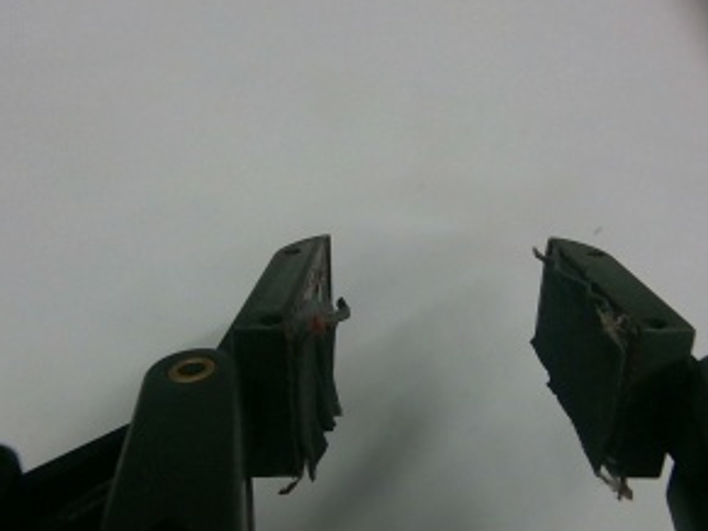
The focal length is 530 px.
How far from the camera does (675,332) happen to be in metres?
0.069

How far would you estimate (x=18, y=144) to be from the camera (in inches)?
7.07

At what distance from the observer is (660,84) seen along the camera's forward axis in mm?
214

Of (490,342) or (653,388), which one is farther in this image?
(490,342)

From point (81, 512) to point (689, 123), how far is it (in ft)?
0.766

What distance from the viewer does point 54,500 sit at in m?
0.065

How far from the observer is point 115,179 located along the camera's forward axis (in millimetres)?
174

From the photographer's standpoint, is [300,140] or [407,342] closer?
[407,342]

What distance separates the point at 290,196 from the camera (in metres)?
0.173

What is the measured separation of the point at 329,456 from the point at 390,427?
0.017 metres

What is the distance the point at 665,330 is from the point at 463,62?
17.2cm

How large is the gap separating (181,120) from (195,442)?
0.153 meters

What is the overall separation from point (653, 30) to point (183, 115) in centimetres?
21.1

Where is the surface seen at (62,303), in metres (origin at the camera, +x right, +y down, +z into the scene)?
(-0.080, 0.010, 0.150)

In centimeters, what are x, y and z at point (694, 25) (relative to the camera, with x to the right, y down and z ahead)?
(16.3, -11.4, 23.9)

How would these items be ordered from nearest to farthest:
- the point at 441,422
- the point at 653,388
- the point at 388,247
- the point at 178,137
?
the point at 653,388
the point at 441,422
the point at 388,247
the point at 178,137

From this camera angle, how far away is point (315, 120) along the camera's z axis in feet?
0.630

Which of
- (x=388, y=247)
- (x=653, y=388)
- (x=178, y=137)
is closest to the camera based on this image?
(x=653, y=388)

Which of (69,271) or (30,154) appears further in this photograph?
(30,154)

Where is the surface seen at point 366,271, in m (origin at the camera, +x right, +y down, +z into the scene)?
(0.004, 0.002, 0.159)

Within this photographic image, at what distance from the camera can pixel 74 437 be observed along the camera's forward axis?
0.430 feet

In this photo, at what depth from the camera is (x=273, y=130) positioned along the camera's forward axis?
188 millimetres

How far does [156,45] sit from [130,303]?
0.373 feet
